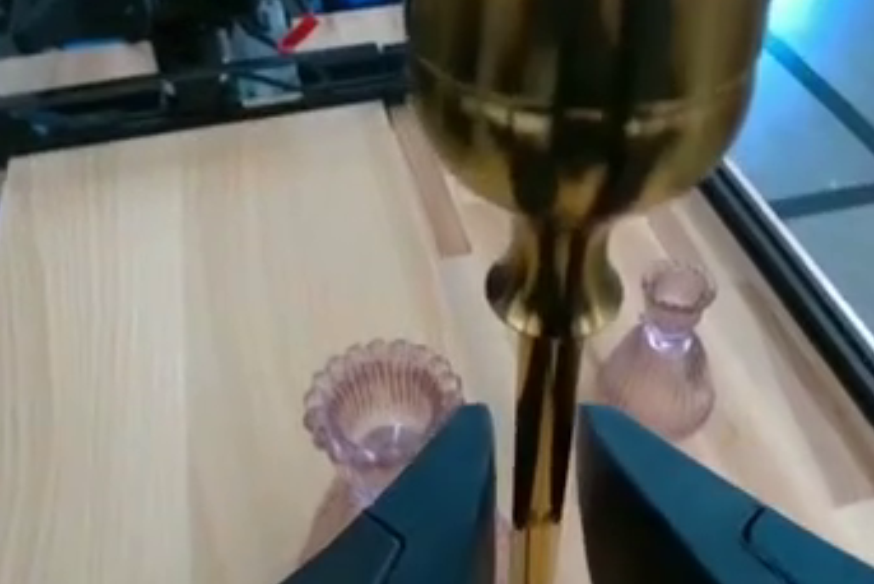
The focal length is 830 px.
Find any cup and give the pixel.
x=592, y=8
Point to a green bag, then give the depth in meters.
There isn't a green bag in this view.
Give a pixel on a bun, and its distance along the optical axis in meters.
I don't see the bun anywhere in the frame.
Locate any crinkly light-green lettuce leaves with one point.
I'd need a view that shows the crinkly light-green lettuce leaves, and this one doesn't.
